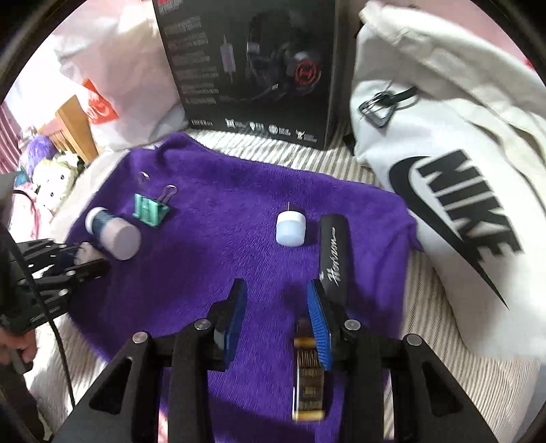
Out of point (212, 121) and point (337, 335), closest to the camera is point (337, 335).
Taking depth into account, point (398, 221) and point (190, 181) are 20.7 centimeters apart.
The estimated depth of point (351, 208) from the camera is 16.7 centimeters.
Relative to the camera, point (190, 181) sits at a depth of 21.4 centimeters.
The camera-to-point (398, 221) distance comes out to 14.2 centimeters.
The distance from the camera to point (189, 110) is 25.3 centimeters.
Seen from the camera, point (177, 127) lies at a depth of 28.0 centimeters.
